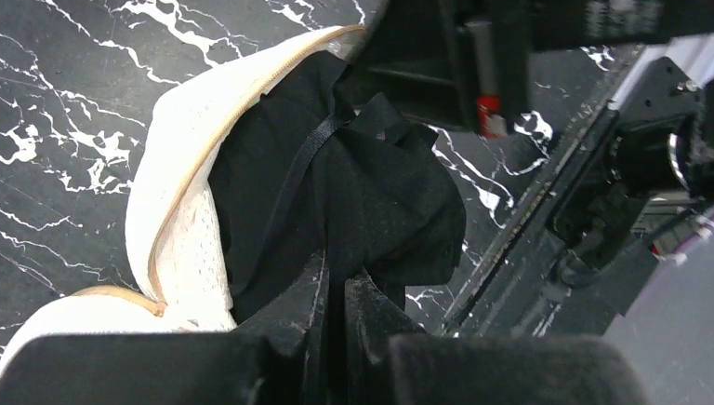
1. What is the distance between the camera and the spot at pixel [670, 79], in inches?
14.9 in
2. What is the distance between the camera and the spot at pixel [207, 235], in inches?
7.2 in
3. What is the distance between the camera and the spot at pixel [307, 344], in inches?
2.8 in
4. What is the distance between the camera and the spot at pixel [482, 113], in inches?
6.1 in
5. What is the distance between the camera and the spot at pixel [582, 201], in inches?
13.8 in
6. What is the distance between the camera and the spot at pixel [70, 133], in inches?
10.4 in
